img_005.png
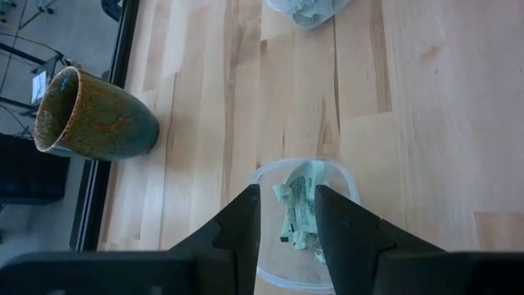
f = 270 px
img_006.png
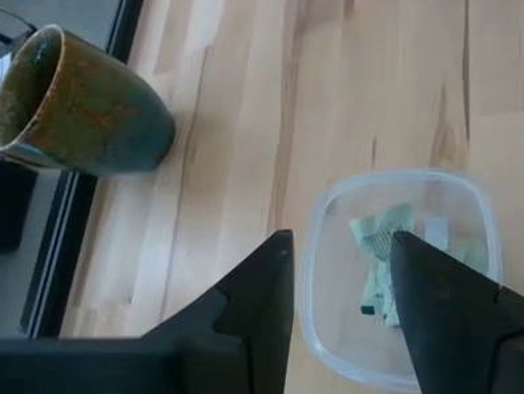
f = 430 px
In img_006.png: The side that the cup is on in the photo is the left.
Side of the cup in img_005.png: left.
